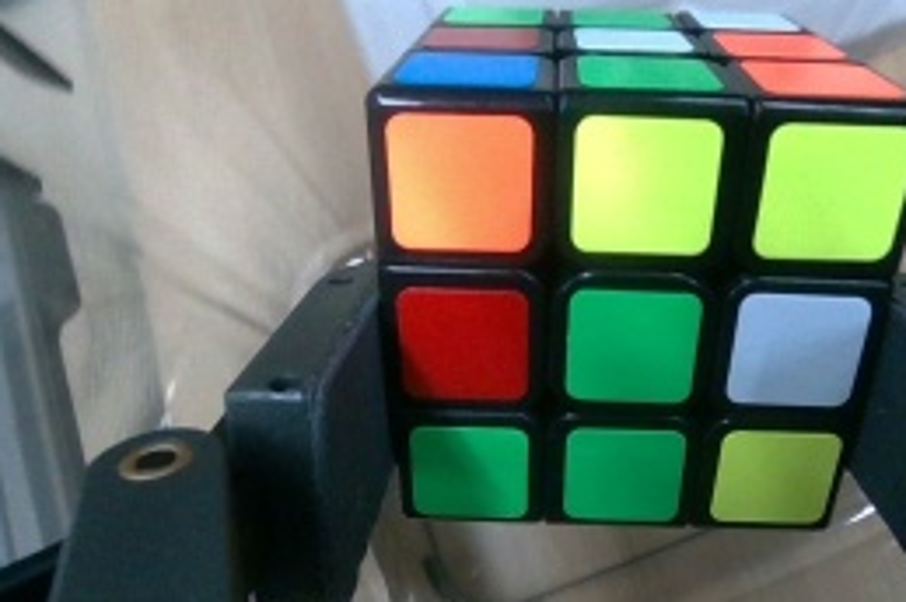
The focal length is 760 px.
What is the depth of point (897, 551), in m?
0.21
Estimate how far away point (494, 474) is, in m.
0.10
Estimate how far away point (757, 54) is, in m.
0.10
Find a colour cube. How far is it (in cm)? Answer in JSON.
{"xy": [648, 166], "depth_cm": 8.3}
